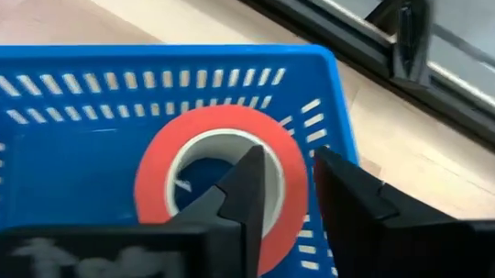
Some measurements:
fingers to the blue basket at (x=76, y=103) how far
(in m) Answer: 0.101 m
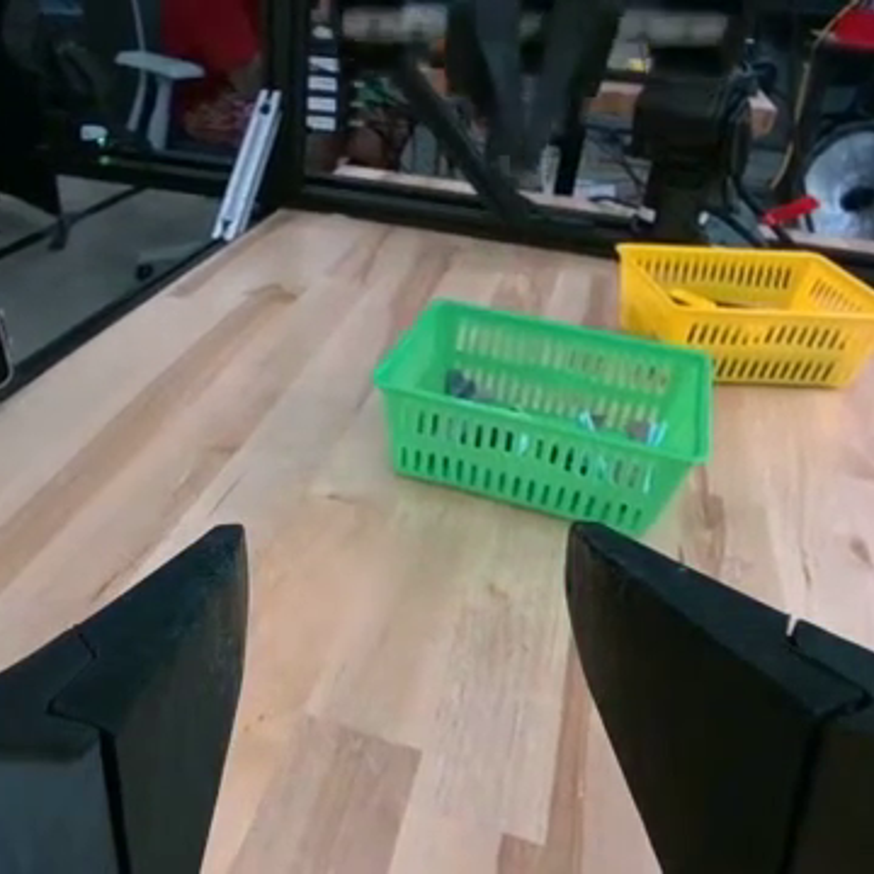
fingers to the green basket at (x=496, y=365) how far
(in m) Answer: 0.358 m
